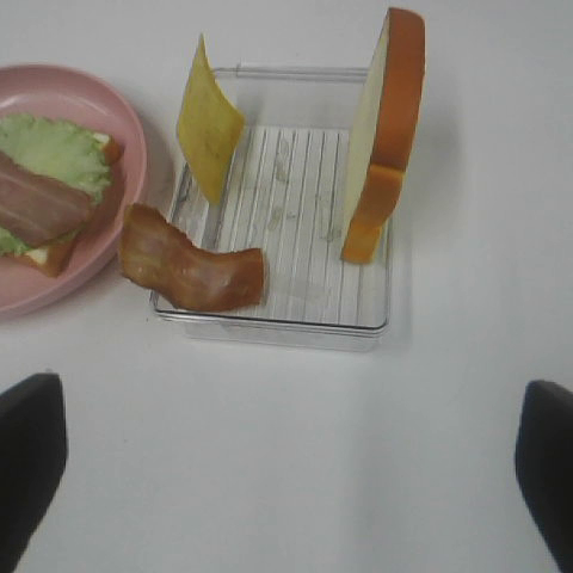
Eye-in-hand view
forward reach from the fingertips to the sandwich located at <11, 185>: 0.289 m
the sandwich located at <11, 185> lateral position vs fingertips: 0.181 m to the left
